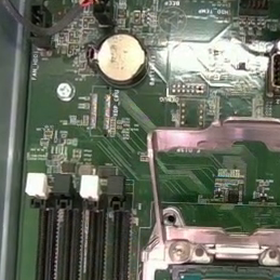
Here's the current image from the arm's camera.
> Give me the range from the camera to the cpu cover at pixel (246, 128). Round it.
12 cm
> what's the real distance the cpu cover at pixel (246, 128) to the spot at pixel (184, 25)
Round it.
9 cm
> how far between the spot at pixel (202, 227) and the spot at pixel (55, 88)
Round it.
9 cm
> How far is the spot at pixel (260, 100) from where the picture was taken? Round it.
18 cm
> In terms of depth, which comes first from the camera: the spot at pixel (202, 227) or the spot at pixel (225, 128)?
The spot at pixel (225, 128)
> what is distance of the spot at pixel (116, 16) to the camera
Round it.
19 cm
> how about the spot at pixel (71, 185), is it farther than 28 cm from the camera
No
